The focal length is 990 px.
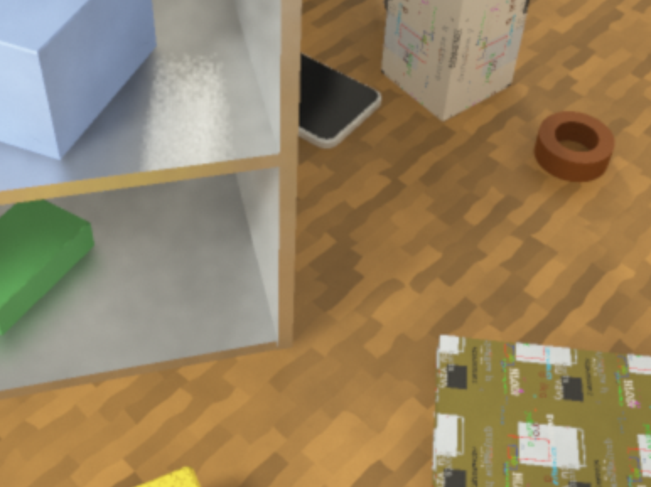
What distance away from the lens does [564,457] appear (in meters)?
0.527

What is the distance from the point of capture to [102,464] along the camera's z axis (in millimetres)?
535

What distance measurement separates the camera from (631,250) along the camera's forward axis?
649 mm

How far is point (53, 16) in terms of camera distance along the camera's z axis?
42.9 centimetres

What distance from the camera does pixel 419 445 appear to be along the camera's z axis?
0.548m

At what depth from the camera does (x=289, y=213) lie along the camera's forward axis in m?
0.499

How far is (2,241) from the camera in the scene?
0.593 metres
